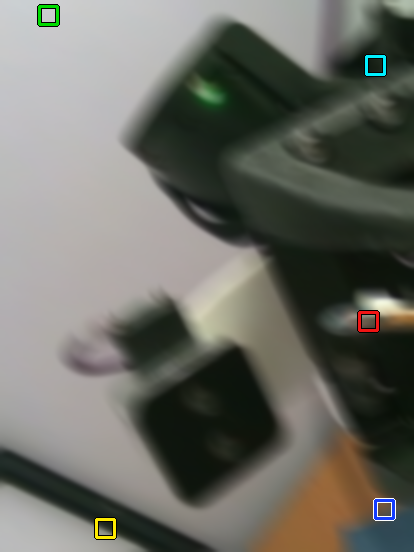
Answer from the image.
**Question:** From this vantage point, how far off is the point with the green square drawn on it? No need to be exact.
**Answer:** ~65 cm

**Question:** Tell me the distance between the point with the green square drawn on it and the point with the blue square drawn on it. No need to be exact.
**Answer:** ~62 cm

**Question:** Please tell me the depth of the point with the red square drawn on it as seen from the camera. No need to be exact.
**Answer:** ~10 cm

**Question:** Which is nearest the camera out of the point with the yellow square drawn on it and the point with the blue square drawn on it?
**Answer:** the point with the blue square drawn on it

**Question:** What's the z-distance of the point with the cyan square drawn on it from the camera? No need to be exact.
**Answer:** ~27 cm

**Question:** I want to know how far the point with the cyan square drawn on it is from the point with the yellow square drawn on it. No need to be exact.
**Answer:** ~70 cm

